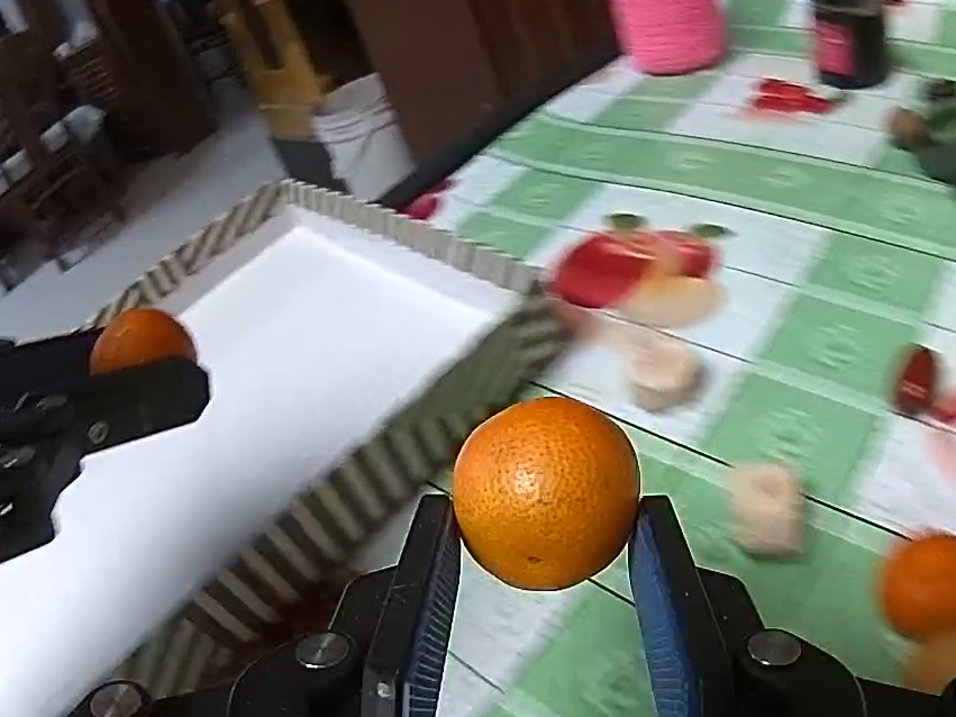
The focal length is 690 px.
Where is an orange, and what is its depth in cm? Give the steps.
Position in the image: (547, 474)
Edges: (518, 404), (578, 583)
Span in pixels = √((578 − 518)² + (583 − 404)²) = 189 px
Actual span ≈ 3.2 cm
Distance = focal length × actual span / span in pixels = 690 × 3.2 / 189 = 11.7 cm
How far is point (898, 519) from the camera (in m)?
0.195
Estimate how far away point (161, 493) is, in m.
0.276
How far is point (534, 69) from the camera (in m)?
1.490
